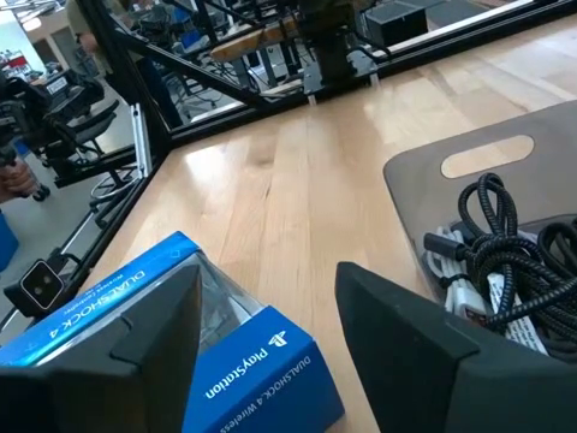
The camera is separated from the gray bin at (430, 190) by 0.350 metres.
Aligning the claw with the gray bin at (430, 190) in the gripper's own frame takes 0.162 metres right and 0.044 metres down.
